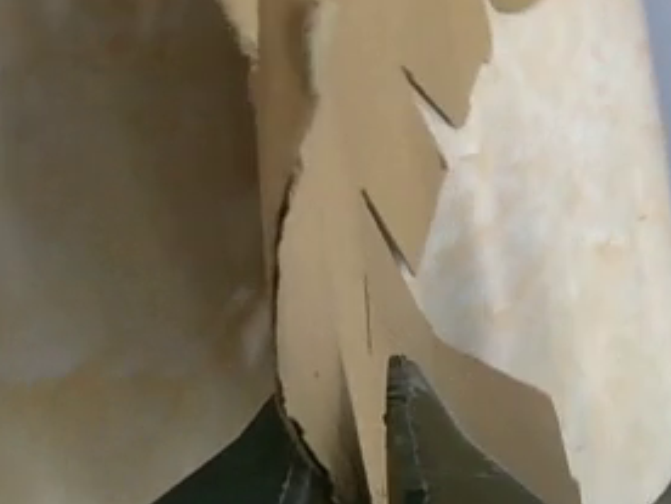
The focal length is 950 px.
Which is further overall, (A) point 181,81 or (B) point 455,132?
(B) point 455,132

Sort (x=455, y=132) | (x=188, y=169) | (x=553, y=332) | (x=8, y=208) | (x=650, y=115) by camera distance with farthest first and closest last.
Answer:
(x=650, y=115) → (x=553, y=332) → (x=455, y=132) → (x=188, y=169) → (x=8, y=208)

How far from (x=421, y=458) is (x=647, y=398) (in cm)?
44.2

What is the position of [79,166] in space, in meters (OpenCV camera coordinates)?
(-0.054, -0.018, 0.200)

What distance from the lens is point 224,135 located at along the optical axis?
24.2 cm

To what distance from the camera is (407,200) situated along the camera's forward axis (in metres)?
0.310

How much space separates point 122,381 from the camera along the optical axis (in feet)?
0.666

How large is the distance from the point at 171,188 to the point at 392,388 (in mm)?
109

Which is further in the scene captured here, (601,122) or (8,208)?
(601,122)

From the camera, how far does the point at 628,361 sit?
489 millimetres

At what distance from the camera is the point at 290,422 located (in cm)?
11.4

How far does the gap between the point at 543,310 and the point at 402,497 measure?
1.051 ft

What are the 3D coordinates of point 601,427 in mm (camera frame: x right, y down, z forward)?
(125, 82, 444)

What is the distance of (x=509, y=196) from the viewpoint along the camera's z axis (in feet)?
1.269

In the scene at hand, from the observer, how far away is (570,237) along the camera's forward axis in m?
0.439

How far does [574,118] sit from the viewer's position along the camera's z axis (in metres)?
0.467

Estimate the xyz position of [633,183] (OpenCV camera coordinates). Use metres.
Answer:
(0.169, -0.039, 0.538)

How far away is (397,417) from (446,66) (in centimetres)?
25.2

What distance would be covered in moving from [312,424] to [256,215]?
0.452ft

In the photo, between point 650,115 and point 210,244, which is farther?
point 650,115

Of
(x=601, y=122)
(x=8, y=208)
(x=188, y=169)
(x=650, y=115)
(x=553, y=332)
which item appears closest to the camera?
(x=8, y=208)

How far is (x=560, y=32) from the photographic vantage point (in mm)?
465

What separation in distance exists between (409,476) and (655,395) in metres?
0.461
